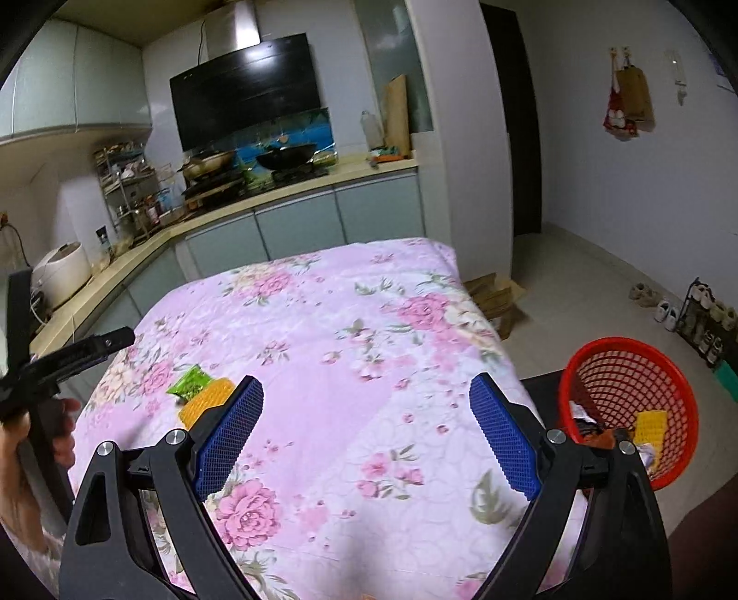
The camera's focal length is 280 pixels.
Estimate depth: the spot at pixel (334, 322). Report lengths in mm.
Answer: Roughly 380 millimeters.
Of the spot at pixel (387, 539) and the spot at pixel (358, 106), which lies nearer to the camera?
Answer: The spot at pixel (387, 539) is closest.
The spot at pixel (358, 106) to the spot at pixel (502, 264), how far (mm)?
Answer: Best guess: 1234 millimeters.
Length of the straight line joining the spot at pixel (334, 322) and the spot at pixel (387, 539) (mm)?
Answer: That's roughly 277 millimeters.
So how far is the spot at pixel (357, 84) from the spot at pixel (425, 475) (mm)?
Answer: They're about 1856 millimeters apart.
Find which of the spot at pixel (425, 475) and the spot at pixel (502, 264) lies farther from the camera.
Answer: The spot at pixel (502, 264) lies farther out.
